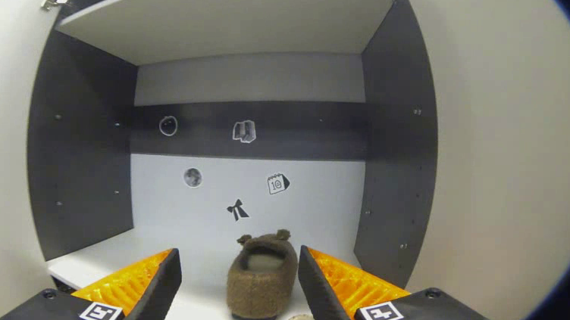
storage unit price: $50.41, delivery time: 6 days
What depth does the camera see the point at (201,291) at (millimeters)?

262 mm

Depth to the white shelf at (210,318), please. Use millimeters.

209 mm

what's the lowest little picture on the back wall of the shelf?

it's a dark bow or ribbon shape.

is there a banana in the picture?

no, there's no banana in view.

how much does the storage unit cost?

the storage unit costs $50.41.

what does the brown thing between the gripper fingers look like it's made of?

it looks like it's made of soft, fuzzy fabric.

